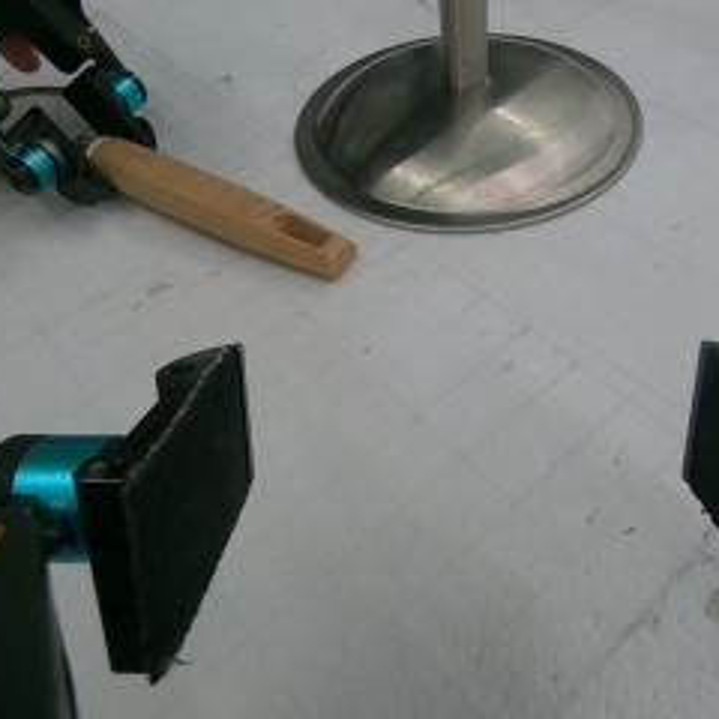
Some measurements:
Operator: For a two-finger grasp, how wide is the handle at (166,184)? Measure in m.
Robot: about 0.019 m
